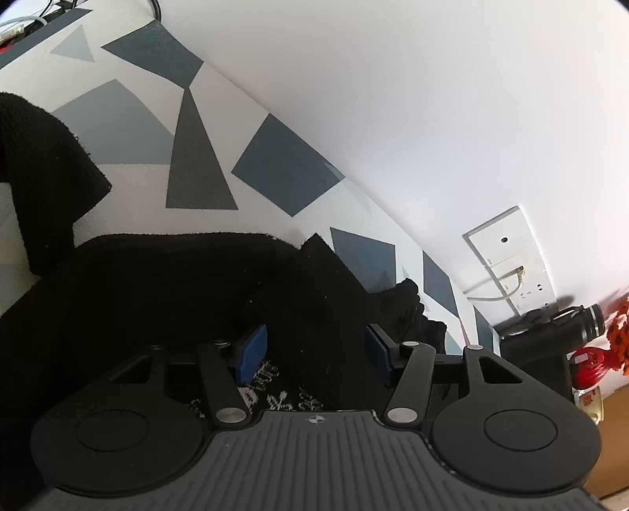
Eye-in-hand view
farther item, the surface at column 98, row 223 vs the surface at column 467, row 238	The surface at column 467, row 238.
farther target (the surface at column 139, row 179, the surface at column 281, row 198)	The surface at column 281, row 198.
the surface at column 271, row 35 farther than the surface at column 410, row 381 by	0.15 m.
